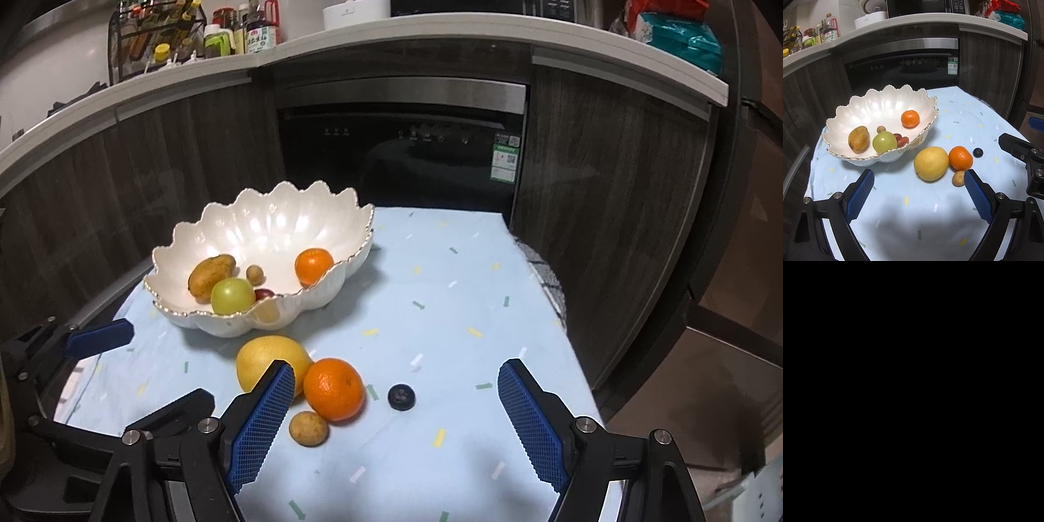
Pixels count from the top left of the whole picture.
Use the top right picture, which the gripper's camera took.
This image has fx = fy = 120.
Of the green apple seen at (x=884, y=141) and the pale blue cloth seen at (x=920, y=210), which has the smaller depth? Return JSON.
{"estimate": "pale blue cloth"}
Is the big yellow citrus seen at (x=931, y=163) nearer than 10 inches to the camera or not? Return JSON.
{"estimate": true}
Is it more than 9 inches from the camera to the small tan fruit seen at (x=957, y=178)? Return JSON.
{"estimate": false}
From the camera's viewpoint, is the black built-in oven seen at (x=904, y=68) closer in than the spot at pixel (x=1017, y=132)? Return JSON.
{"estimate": false}
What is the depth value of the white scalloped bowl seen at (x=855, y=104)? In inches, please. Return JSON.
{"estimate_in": 13.6}
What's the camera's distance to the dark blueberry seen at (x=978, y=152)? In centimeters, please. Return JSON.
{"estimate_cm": 21.7}
